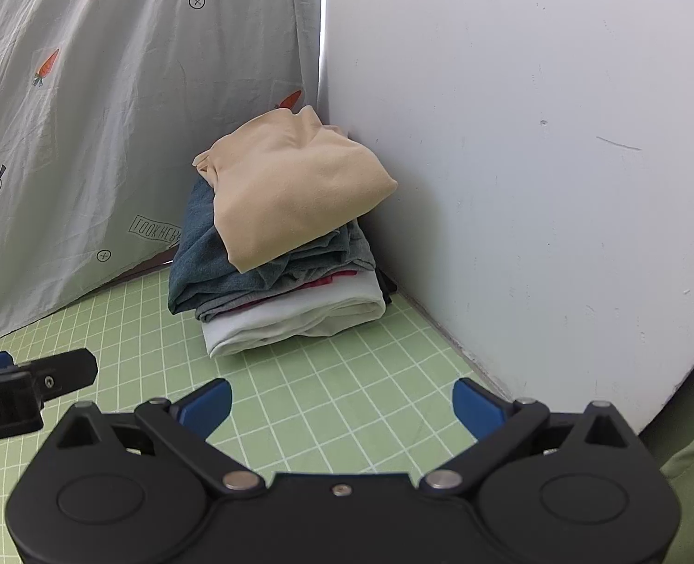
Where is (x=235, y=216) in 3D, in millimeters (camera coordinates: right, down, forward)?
(-113, -67, 334)

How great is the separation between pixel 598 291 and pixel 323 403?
0.985ft

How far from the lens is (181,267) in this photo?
37.6cm

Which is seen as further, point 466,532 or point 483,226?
point 483,226

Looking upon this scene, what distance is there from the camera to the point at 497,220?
1.025 ft

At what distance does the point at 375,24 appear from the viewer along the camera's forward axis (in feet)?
1.211

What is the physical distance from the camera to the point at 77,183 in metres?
0.455

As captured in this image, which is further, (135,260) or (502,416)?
(135,260)

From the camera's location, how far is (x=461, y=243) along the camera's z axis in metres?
0.373

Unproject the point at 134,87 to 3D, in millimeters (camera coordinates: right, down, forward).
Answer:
(-331, -307, 402)

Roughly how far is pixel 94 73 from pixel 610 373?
76.4 cm

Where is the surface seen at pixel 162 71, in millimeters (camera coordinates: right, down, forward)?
(-286, -333, 410)

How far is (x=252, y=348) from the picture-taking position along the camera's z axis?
0.443 metres

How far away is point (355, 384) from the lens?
0.392 m

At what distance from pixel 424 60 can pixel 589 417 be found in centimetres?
37.8

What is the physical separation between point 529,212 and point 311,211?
0.211 meters

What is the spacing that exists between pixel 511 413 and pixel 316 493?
0.205 feet

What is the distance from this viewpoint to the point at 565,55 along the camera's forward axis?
0.177m

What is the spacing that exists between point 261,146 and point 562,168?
34.3 cm

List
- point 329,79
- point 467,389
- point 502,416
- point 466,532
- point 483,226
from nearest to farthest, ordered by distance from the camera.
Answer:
point 466,532 → point 502,416 → point 467,389 → point 483,226 → point 329,79

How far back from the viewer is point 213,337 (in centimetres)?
39.4

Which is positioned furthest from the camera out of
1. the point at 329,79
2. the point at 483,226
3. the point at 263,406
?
the point at 329,79

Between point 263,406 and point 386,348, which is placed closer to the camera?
point 263,406
